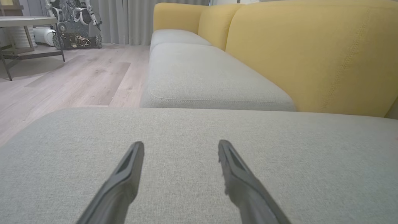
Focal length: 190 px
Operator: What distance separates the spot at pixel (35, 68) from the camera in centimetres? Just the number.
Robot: 177.2
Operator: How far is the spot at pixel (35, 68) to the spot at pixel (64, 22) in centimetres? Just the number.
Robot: 124.0
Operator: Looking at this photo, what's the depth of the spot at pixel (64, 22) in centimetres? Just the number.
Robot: 262.3
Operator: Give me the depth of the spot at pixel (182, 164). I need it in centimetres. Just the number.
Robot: 27.5
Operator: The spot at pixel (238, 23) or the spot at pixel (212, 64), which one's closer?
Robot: spot at pixel (212, 64)
